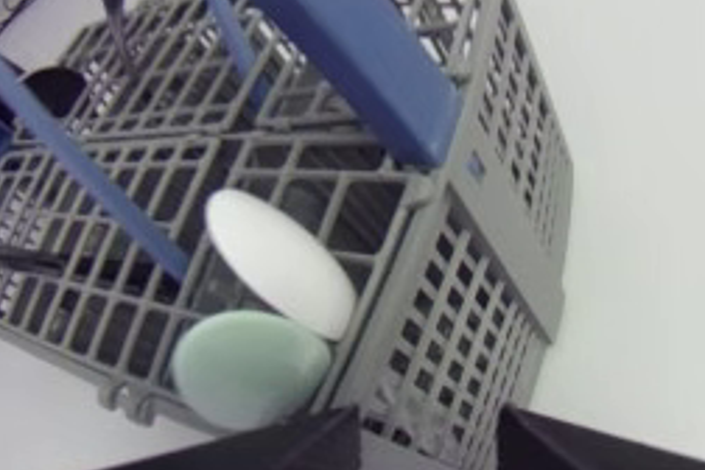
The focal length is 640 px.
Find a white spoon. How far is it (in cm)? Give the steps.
Location: (278, 261)
Edge pixels: (209, 198), (349, 323)
Size in pixels = √((349 − 209)² + (323 − 198)²) = 188 px
Physical size ≈ 3.5 cm
Depth = focal length × physical size / size in pixels = 640 × 3.5 / 188 = 11.9 cm
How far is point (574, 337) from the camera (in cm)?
22.9
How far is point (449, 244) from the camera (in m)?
0.147
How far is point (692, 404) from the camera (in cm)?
20.0
